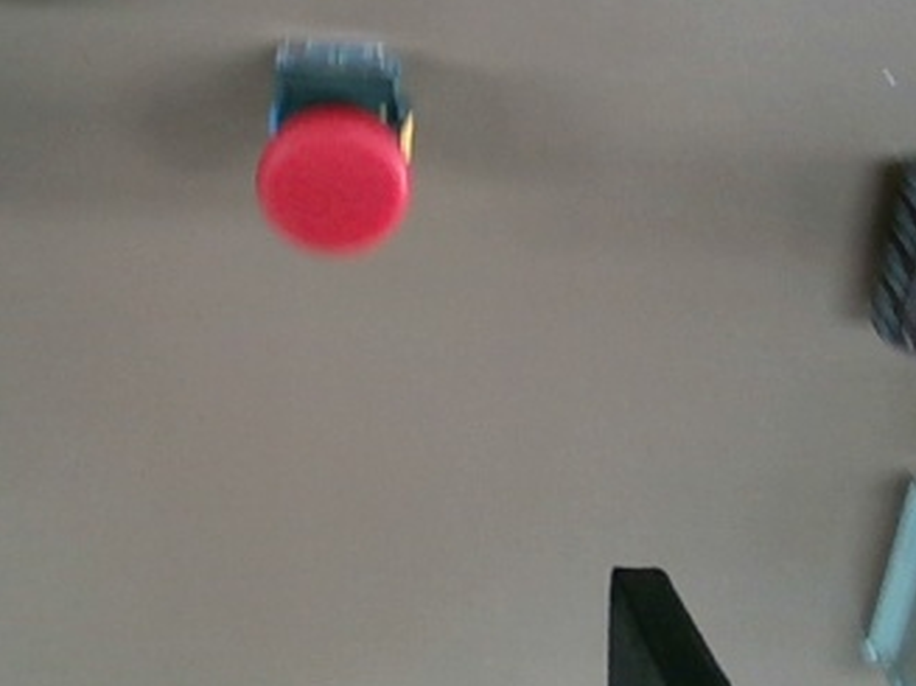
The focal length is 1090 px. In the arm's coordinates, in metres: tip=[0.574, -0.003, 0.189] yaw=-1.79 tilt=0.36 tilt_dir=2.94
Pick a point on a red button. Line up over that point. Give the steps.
Red button: pixel (334, 177)
Spot straight below the gripper: (317, 209)
Offset right in the picture ≈ 0.004 m
Offset up in the picture ≈ 0.009 m
Picture right, in the arm's axes = (cos(yaw), sin(yaw)) = (cos(-1.79), sin(-1.79)) = (-0.217, -0.976)
Picture up, in the arm's axes = (-sin(yaw), cos(yaw)) = (0.976, -0.217)
Move = offset right × picture right + offset up × picture up = 0.004 × (-0.217, -0.976) + 0.009 × (0.976, -0.217) = (0.008, -0.006) m
New position = tip + move = (0.574, -0.003) + (0.008, -0.006) = (0.582, -0.009) m
Distance to move = √(0.008² + (-0.006)²) = 0.010 m
Already lined up (within 0.02 m)? 0.010 < 0.02, so yes
